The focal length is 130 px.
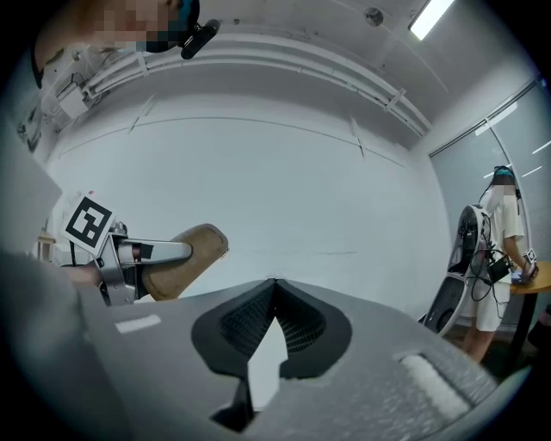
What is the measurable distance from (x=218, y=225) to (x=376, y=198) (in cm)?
131.6

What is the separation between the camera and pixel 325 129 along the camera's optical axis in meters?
1.093

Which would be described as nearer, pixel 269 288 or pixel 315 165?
pixel 269 288

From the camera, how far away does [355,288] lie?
0.794 metres

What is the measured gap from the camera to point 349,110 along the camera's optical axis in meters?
1.314

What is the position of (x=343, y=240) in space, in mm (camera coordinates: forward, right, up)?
(859, 488, -158)

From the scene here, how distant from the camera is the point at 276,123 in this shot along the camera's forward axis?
1002 millimetres

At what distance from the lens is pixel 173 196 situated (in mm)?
733

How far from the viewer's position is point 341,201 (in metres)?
0.929

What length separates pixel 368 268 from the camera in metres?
0.846

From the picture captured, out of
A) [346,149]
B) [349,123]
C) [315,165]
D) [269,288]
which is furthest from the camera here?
[349,123]

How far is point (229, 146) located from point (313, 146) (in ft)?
2.266

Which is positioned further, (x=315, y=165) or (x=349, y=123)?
(x=349, y=123)

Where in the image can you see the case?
[204,251]

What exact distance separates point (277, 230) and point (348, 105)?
203.2 centimetres

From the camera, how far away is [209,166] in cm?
82.0

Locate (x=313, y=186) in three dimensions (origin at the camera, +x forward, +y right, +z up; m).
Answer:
(0.915, 0.280, 0.235)

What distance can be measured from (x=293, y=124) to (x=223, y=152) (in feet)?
2.220
